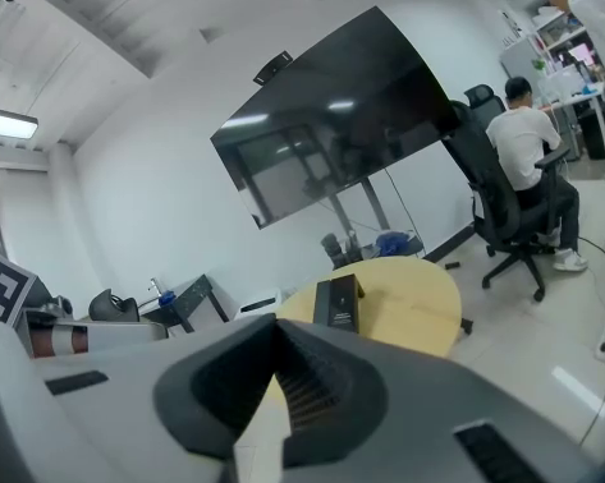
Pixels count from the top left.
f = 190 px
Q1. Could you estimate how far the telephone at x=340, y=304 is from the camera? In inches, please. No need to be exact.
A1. In camera coordinates, the telephone at x=340, y=304 has a depth of 19 inches.

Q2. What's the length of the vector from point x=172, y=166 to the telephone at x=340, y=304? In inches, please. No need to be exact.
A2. Point x=172, y=166 and the telephone at x=340, y=304 are 61 inches apart.

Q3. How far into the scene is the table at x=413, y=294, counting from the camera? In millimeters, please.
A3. In camera coordinates, the table at x=413, y=294 has a depth of 457 millimeters.

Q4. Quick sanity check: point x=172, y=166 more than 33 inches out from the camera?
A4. Yes.

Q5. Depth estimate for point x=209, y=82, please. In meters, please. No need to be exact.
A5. Seen from the camera, point x=209, y=82 lies at a depth of 1.10 meters.

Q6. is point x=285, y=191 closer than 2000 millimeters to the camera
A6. Yes.

